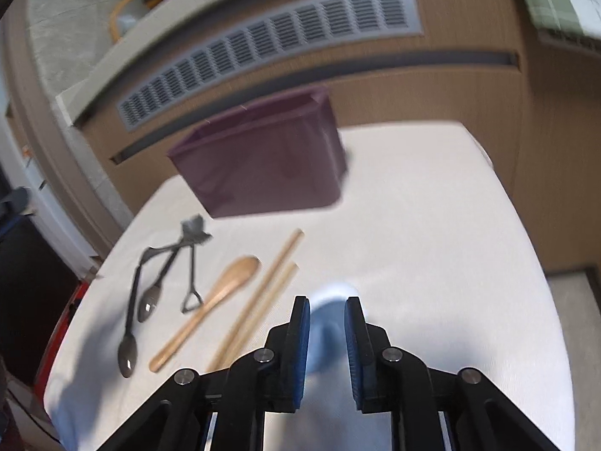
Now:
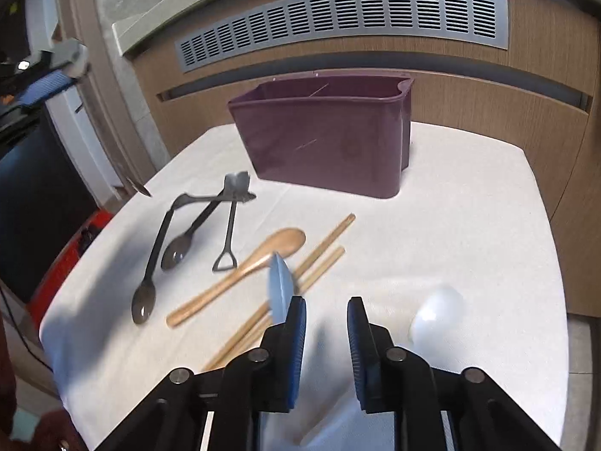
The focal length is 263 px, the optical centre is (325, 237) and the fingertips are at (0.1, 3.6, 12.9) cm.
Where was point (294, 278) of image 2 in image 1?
[255, 303]
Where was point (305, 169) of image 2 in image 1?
[251, 199]
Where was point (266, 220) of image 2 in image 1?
[222, 255]
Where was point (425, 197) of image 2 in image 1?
[368, 195]
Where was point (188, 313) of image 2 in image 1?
[166, 356]
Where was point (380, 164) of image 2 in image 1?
[316, 176]
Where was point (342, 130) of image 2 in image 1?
[277, 153]
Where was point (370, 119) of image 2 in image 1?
[300, 136]
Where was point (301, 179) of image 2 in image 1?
[249, 209]
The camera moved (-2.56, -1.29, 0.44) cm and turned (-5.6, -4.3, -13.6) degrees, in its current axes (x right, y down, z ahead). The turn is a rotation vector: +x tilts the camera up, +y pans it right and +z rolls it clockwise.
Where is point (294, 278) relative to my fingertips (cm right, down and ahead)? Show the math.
Same point in image 1: (255, 303)
Lens distortion: too large to triangulate
Depth ~ 20.4 cm
Right of the camera = (x - centre x) * depth / focal length = (294 - 325) * 20.4 / 263 = -2.4 cm
Down from the camera = (y - centre y) * depth / focal length = (278 - 237) * 20.4 / 263 = 3.2 cm
From the fingertips = (right, down, depth) - fingertips = (-2.4, 3.2, 20.4) - (0.1, 3.6, 12.9) = (-2.5, -0.4, 7.5) cm
Is that point where the fingertips would close? no
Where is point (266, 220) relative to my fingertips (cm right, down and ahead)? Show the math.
Same point in image 1: (222, 255)
Lens distortion: too large to triangulate
Depth ~ 25.9 cm
Right of the camera ~ -6.0 cm
Down from the camera ~ -1.7 cm
From the fingertips = (right, down, depth) - fingertips = (-6.0, -1.7, 25.9) - (0.1, 3.6, 12.9) = (-6.1, -5.3, 13.0) cm
Is that point where the fingertips would close? no
